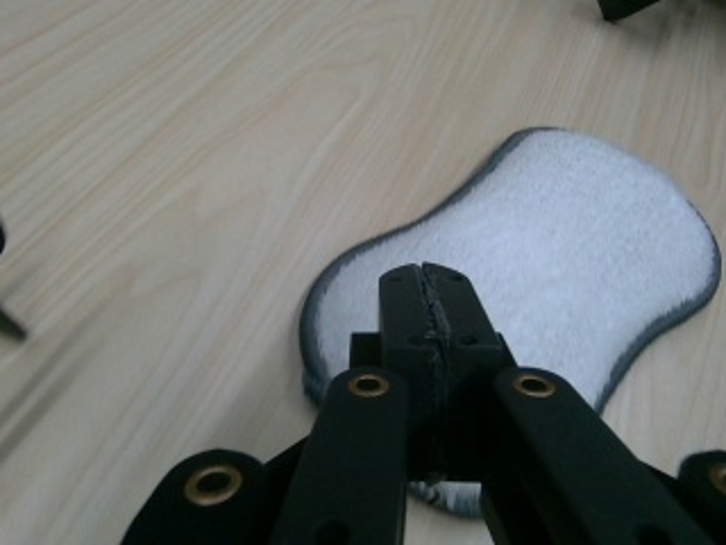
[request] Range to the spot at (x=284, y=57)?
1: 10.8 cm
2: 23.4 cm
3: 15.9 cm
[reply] 2
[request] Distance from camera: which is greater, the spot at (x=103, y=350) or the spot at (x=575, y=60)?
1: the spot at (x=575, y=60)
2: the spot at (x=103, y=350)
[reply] 1
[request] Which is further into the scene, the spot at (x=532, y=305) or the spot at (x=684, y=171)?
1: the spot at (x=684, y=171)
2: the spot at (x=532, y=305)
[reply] 1
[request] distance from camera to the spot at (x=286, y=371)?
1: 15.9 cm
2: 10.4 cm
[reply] 1
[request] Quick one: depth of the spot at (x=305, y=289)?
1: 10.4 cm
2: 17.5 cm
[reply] 2
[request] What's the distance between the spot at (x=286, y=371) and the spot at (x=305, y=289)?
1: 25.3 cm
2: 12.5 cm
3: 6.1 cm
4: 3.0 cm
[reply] 4
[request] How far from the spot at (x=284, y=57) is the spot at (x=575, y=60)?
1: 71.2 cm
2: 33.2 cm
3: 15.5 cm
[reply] 3
